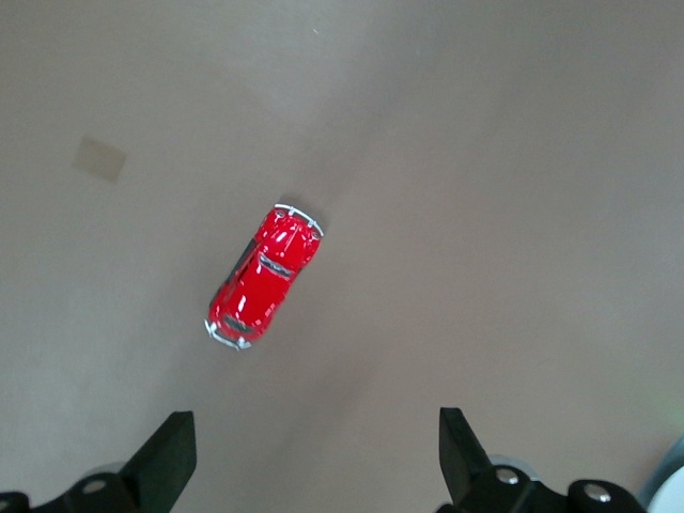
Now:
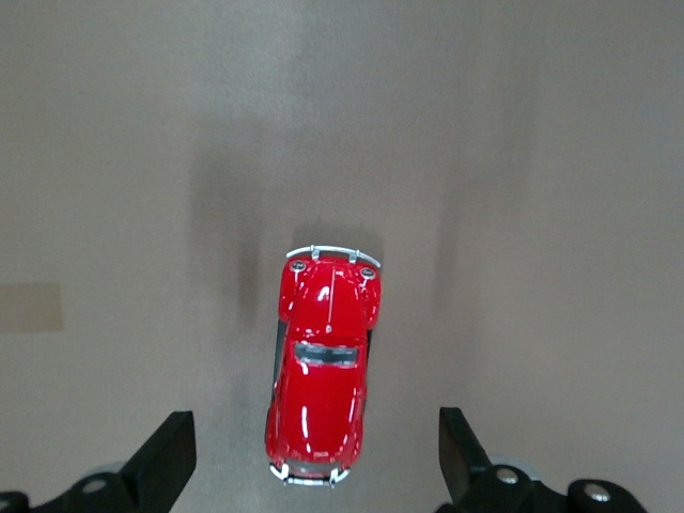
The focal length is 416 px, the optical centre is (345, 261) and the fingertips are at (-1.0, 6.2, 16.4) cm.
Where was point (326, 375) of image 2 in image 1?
[269, 278]
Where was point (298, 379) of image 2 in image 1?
[252, 274]
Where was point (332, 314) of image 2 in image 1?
[287, 248]
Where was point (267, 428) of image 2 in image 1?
[216, 296]
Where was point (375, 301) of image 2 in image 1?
[311, 254]
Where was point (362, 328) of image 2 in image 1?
[299, 264]
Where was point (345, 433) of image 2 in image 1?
[260, 319]
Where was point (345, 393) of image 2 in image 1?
[276, 292]
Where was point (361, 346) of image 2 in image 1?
[294, 272]
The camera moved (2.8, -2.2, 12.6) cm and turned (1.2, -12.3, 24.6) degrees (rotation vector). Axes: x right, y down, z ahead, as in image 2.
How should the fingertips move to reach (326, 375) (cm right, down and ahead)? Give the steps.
Match in image 1: (269, 278)
Lens distortion: small
With the camera's turn undone = (269, 278) rotated by (-1.2, 12.3, -24.6) degrees = (372, 297)
Parallax in y = 297 - 375 = -78 px
Pixels from centre = 297 - 261 = 36 px
Depth = (focal length * move down - pixels from centre * move ahead) / parallax = (416 * (-2.2) - 36 * 12.6) / (-78) = (-915.2 - 453.6) / (-78) = -1368.8 / (-78) = 17.5 cm
Right of the camera = (x - centre x) * depth / focal length = (326 - 345) * 17.5 / 416 = -0.8 cm
Down from the camera = (y - centre y) * depth / focal length = (375 - 261) * 17.5 / 416 = 4.8 cm
From the fingertips = (right, down, depth) - fingertips = (-0.8, 4.8, 17.5) - (-1.0, 6.2, 16.4) = (0.2, -1.4, 1.1) cm
Would the fingertips close on that exact spot? maybe
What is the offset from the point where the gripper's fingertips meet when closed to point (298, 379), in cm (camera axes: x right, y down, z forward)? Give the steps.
Match in image 1: (252, 274)
Lens distortion: small
With the camera's turn undone = (252, 274) rotated by (-1.2, 12.3, -24.6) degrees = (355, 300)
Parallax in y = 300 - 379 = -79 px
Pixels from centre = 300 - 261 = 39 px
Depth = (focal length * move down - pixels from centre * move ahead) / parallax = (416 * (-2.2) - 39 * 12.6) / (-79) = (-915.2 - 491.4) / (-79) = -1406.6 / (-79) = 17.8 cm
Right of the camera = (x - centre x) * depth / focal length = (298 - 345) * 17.8 / 416 = -2.0 cm
Down from the camera = (y - centre y) * depth / focal length = (379 - 261) * 17.8 / 416 = 5.0 cm
From the fingertips = (right, down, depth) - fingertips = (-2.0, 5.0, 17.8) - (-1.0, 6.2, 16.4) = (-1.0, -1.2, 1.4) cm
Would the fingertips close on that exact spot? maybe
